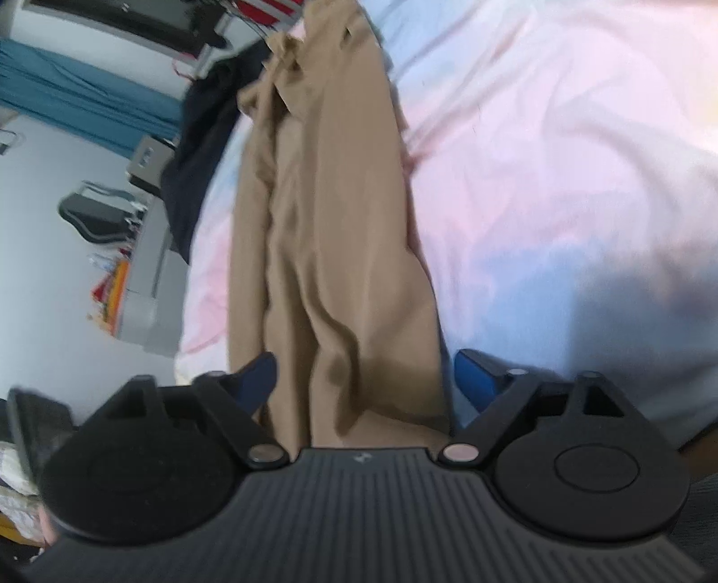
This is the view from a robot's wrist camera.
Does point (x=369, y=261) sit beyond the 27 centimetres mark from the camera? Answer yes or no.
No.
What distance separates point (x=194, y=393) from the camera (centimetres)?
7.5 centimetres.
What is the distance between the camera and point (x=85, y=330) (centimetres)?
115.8 centimetres.
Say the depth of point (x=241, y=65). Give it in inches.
22.5 inches.
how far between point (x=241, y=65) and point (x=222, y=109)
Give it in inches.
4.4 inches.
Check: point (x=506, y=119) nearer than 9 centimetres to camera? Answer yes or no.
No.
